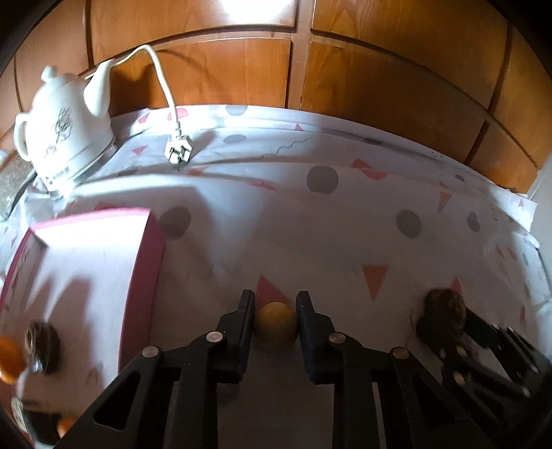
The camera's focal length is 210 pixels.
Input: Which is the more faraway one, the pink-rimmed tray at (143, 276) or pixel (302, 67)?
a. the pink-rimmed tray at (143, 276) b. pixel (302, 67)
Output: b.
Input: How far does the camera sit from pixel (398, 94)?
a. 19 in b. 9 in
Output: b.
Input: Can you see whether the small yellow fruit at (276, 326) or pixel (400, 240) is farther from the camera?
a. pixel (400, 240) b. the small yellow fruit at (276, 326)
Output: a.
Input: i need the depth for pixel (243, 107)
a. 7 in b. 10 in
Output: b.
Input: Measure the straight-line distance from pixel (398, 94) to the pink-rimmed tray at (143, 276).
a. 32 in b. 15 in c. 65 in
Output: b.
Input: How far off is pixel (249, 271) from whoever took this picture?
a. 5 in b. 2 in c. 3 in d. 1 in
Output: a.
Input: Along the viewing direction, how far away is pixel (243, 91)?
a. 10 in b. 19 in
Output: a.
